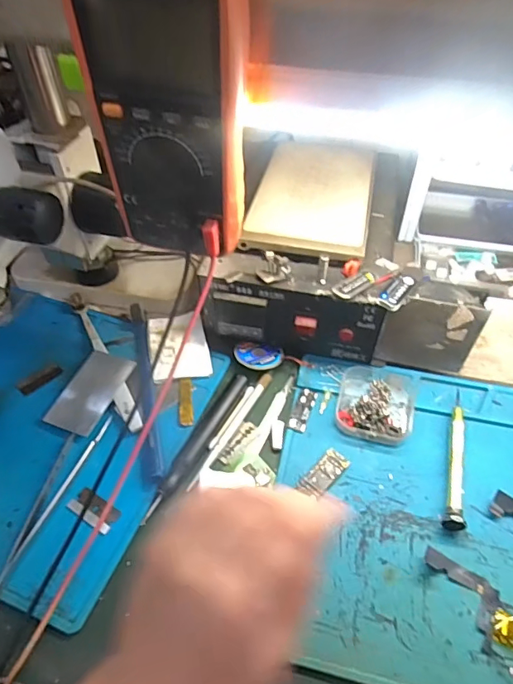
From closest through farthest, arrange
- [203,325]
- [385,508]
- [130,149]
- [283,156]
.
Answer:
1. [130,149]
2. [385,508]
3. [203,325]
4. [283,156]

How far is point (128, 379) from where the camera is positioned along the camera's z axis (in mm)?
428

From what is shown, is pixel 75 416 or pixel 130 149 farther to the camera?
pixel 75 416

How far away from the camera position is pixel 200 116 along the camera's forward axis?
26.0cm

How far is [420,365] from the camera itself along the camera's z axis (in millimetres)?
439

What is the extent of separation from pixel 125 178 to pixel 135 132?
3.7 centimetres

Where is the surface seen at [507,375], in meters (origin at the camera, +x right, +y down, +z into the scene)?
(0.237, 0.032, 0.445)

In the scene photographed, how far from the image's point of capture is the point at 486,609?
0.308 m

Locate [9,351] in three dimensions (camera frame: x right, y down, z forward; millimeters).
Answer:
(-237, 9, 454)

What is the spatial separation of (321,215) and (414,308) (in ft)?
0.401

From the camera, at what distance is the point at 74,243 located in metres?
0.400

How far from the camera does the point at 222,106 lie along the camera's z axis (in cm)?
25.5

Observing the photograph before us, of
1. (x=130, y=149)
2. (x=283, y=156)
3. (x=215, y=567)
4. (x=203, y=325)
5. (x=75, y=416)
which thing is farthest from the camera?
(x=283, y=156)

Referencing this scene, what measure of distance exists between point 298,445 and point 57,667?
0.721ft

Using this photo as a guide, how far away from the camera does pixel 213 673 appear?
19.7cm

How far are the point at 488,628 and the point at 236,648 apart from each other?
0.637 ft

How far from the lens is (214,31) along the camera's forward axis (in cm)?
22.7

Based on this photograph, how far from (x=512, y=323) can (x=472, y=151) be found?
0.610ft

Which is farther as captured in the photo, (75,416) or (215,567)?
(75,416)

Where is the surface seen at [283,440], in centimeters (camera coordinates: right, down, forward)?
(2.2, 8.2, 39.2)

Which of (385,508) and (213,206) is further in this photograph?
(385,508)

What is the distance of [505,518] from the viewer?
34.8cm

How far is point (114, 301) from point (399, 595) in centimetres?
37.1
